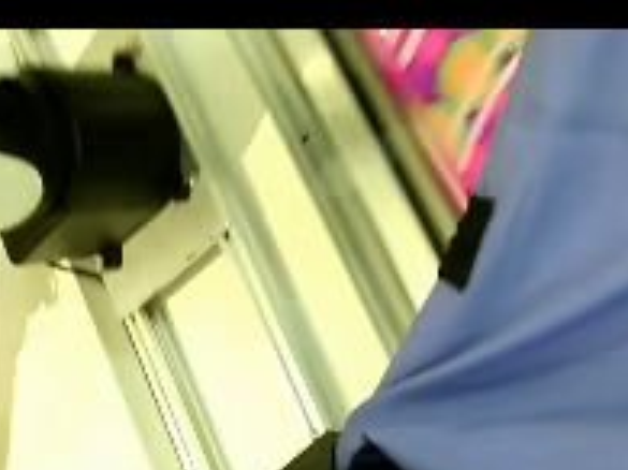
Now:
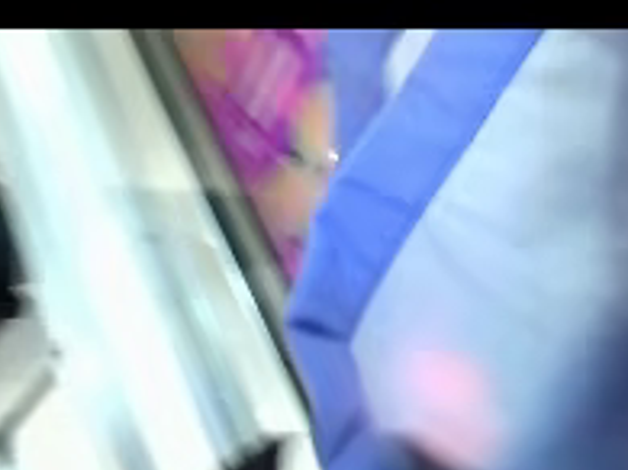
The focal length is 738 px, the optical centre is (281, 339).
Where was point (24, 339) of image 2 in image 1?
[181, 209]
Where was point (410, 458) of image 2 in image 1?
on the gripper
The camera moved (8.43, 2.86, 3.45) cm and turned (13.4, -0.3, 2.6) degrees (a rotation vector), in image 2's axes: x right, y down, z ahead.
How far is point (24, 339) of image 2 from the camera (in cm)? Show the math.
In image 1: (181, 209)
Lens distortion: small
Without the rotation = (181, 209) rotated by (-13.4, 0.3, -2.6) degrees = (184, 387)
Shift in x = 184 - 24 = 160 px
Pixels from centre = 184 - 281 = -97 px
Depth = (focal length * move right - pixels from centre * move ahead) / shift = (738 * 8.43 - (-97) * 3.45) / 160 = (6221.34 - (-334.65)) / 160 = 6555.99 / 160 = 41.0 cm
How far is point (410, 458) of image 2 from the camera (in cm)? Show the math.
In image 1: it moves with the camera, so can't triangulate
Estimated depth ~ 14.7 cm
